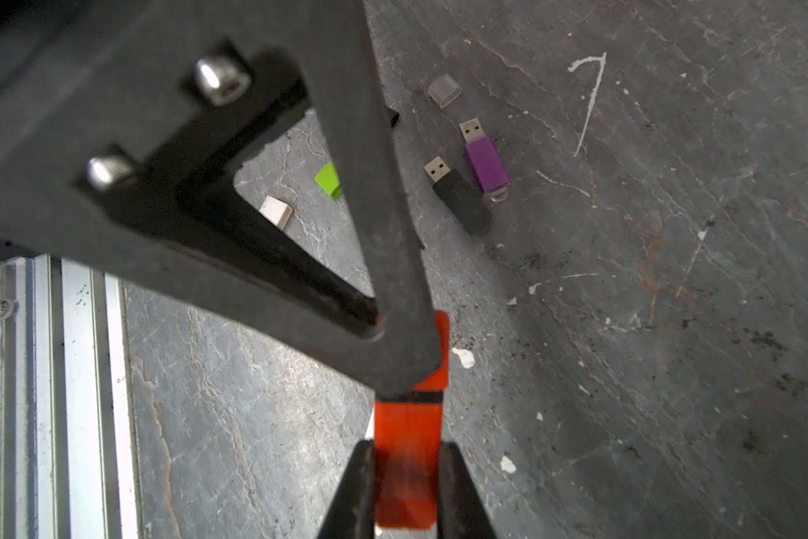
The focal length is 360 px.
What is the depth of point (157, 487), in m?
0.20
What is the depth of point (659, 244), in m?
0.20
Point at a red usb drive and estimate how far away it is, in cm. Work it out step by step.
Pixel: (408, 487)
Opposite edges: (373, 416), (442, 422)
Size in pixels = sqrt((442 - 373)^2 + (422 - 416)^2) = 69 px
Actual size: about 1.7 cm
Depth = focal length * actual size / size in pixels = 360 * 1.7 / 69 = 8.9 cm
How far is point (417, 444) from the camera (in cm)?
8.9
